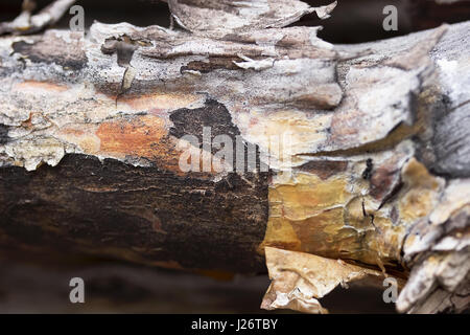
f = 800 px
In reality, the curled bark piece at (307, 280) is 26 mm wide.
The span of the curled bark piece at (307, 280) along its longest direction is 50 mm.
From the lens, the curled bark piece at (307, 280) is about 351 mm away.
